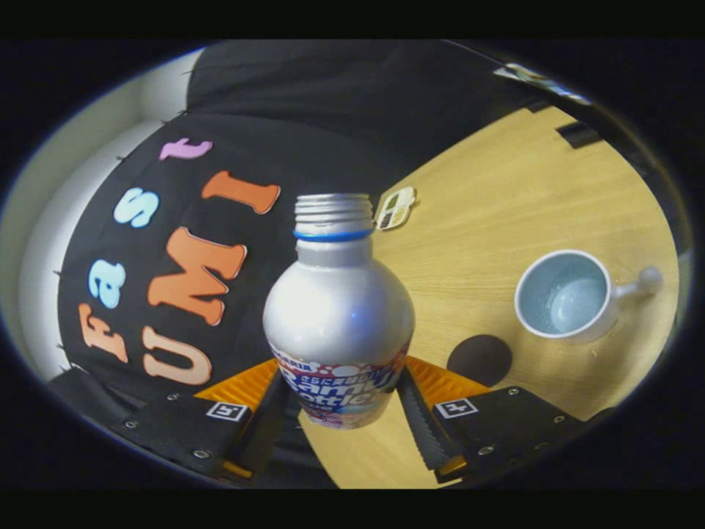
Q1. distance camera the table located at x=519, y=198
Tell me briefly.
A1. The range from the camera to the table located at x=519, y=198 is 21.8 cm.

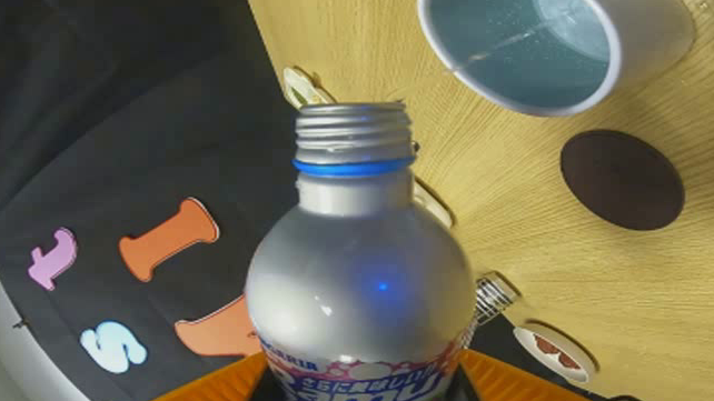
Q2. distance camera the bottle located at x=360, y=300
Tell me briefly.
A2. The range from the camera to the bottle located at x=360, y=300 is 7.9 cm.

